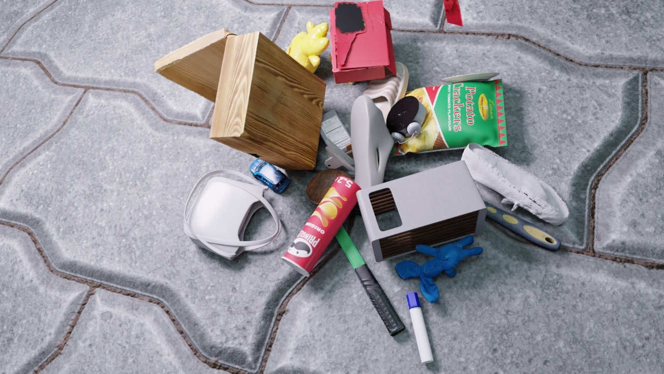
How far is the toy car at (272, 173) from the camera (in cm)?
118.3
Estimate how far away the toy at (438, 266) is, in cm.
95.8
